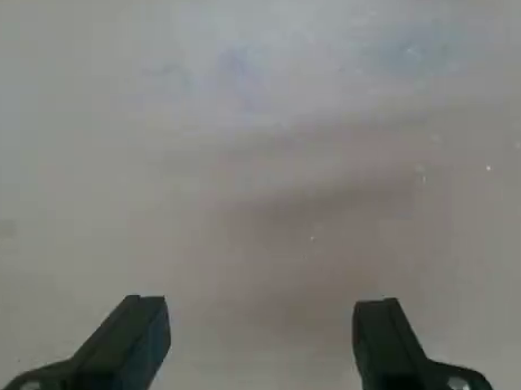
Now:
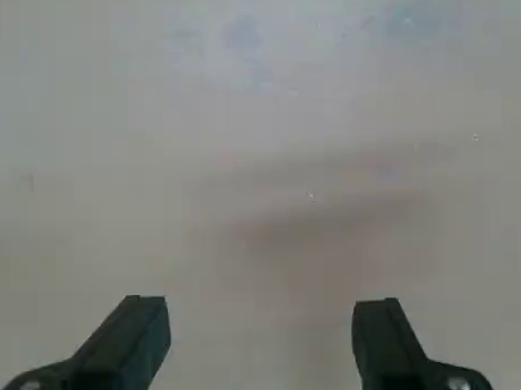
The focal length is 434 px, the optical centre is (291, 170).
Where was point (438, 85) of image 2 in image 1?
[445, 116]
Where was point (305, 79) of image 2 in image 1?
[300, 111]
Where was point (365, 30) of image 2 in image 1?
[365, 58]
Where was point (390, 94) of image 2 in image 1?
[392, 126]
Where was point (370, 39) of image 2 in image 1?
[371, 68]
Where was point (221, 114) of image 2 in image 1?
[209, 149]
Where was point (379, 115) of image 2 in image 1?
[380, 149]
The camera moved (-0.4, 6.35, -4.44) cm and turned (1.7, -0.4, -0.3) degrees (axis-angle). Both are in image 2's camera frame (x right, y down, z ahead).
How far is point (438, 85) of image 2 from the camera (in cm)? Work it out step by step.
Same point in image 1: (445, 116)
Lens distortion: small
With the camera's turn undone = (445, 116) rotated by (-1.7, 0.4, 0.3) degrees = (448, 130)
Disparity in y = 130 − 85 = 45 px
Pixels from centre = 130 − 170 = -40 px
Depth = (focal length × move down − pixels from centre × move ahead) / disparity = (434 × 6.35 − (-40) × (-4.44)) / 45 = (2755.9 − 177.6) / 45 = 2578.3 / 45 = 57.3 cm
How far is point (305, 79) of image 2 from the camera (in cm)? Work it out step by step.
Same point in image 1: (300, 111)
Lens distortion: small
With the camera's turn undone = (300, 111) rotated by (-1.7, 0.4, 0.3) degrees = (303, 124)
Disparity in y = 124 − 79 = 45 px
Pixels from centre = 124 − 170 = -46 px
Depth = (focal length × move down − pixels from centre × move ahead) / disparity = (434 × 6.35 − (-46) × (-4.44)) / 45 = (2755.9 − 204.24) / 45 = 2551.66 / 45 = 56.7 cm
